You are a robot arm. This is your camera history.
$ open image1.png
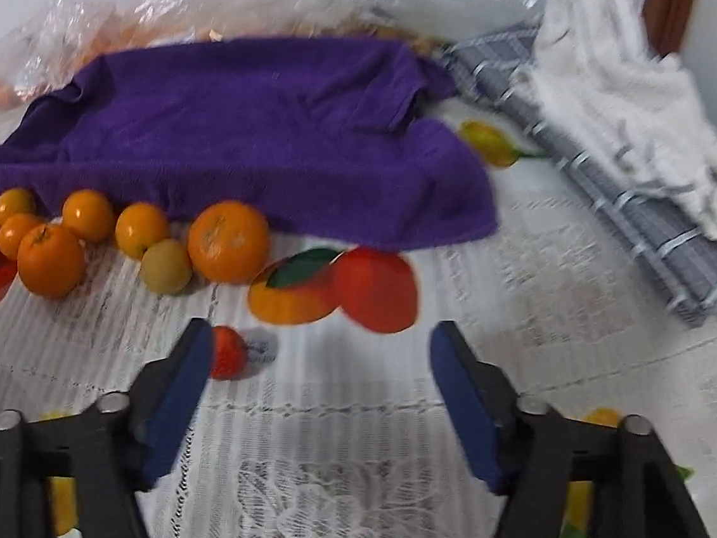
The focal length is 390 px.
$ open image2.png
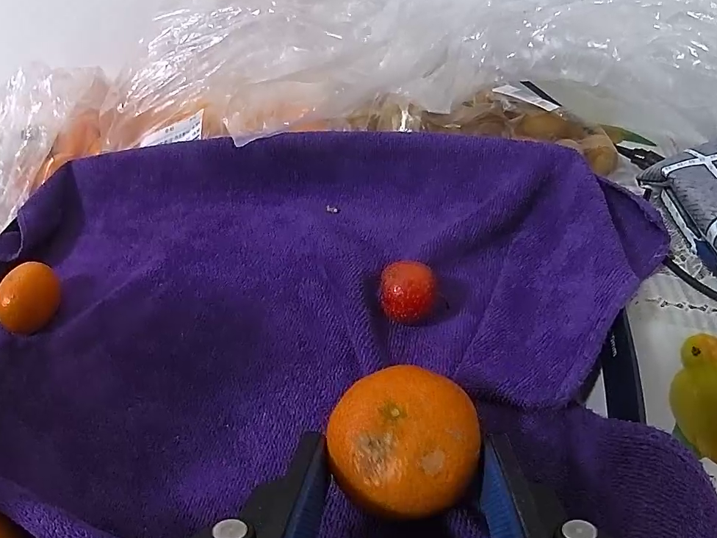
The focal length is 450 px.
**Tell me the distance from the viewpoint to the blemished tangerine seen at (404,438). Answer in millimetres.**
102 millimeters.

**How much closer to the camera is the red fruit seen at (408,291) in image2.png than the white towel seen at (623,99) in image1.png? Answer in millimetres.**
50 millimeters.

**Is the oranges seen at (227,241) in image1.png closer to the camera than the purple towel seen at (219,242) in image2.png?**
Yes.

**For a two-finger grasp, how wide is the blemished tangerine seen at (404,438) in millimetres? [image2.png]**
39 millimeters.

